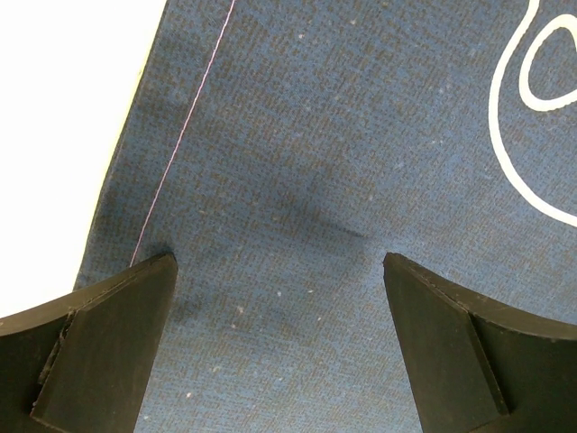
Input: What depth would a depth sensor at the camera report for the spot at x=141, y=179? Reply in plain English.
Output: Approximately 135 millimetres.
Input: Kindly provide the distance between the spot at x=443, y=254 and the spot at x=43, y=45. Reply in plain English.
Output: Approximately 181 millimetres.
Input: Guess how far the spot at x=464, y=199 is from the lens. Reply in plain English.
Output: I'd say 162 millimetres.
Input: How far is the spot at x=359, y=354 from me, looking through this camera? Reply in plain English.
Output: It's about 186 millimetres away.
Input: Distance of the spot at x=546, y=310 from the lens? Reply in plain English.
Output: I'd estimate 196 millimetres.
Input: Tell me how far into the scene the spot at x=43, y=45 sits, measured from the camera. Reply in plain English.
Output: 115 millimetres.
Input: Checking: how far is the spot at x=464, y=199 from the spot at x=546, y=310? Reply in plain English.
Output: I'd say 94 millimetres.
